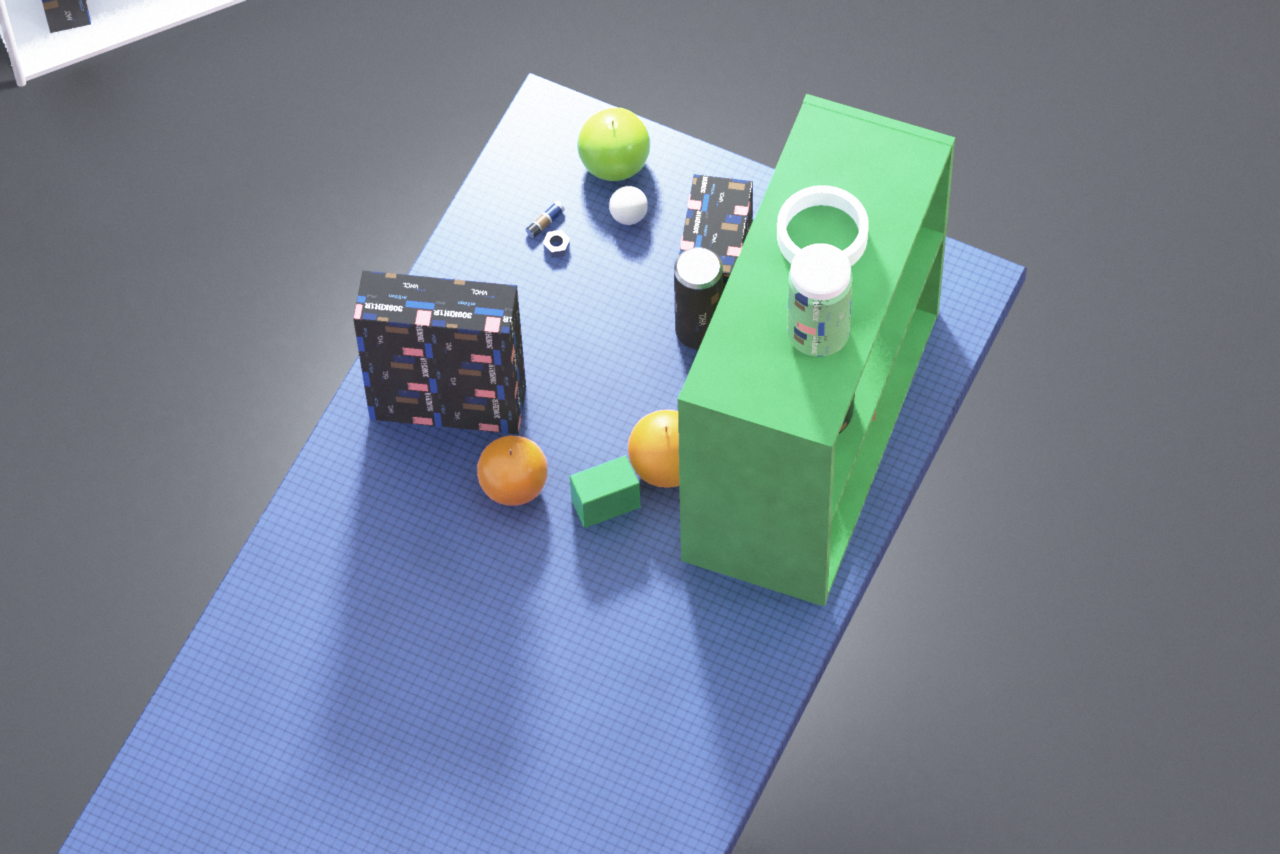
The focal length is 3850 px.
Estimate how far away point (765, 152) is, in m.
5.26
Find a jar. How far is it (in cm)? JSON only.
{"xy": [819, 300], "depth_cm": 373.5}
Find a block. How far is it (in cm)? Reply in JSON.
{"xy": [605, 491], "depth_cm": 408.5}
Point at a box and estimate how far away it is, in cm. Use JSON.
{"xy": [441, 351], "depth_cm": 405.0}
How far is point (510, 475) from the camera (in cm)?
408.6
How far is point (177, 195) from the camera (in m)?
5.25
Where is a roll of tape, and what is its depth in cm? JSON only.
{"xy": [827, 199], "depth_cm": 390.6}
